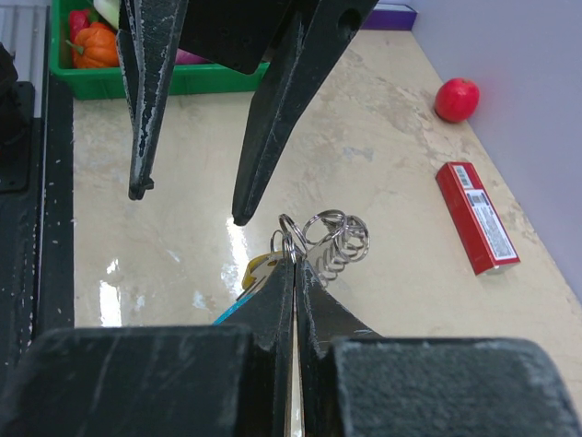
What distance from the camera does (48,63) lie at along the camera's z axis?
59.7cm

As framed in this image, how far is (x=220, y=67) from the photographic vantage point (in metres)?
0.578

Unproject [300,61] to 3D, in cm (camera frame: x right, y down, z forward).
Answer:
(0.3, -5.3, 12.2)

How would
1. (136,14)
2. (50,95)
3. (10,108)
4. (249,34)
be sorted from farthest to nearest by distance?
1. (50,95)
2. (10,108)
3. (249,34)
4. (136,14)

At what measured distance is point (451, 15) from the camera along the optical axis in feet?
2.360

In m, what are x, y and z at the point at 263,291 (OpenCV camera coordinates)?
(-0.008, 0.021, 0.106)

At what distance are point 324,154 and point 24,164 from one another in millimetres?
433

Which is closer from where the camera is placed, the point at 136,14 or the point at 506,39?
the point at 136,14

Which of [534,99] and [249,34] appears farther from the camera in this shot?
[534,99]

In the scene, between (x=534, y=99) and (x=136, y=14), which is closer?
(x=136, y=14)

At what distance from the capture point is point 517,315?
1.702 feet

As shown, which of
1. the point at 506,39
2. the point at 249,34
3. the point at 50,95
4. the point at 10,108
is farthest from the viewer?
the point at 506,39

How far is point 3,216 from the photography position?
1.506 feet

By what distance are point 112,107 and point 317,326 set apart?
1.995 ft

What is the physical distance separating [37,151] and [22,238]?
136 mm

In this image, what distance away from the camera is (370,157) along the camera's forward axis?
2.039ft

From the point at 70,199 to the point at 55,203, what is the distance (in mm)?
18

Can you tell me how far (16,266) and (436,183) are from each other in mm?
618

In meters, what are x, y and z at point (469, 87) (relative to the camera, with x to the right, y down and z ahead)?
(0.326, -0.240, 0.654)

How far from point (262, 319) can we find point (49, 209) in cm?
50.3

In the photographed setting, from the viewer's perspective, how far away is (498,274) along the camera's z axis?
54.8 centimetres

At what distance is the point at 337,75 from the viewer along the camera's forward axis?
28.07 inches

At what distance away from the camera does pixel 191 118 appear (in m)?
0.595
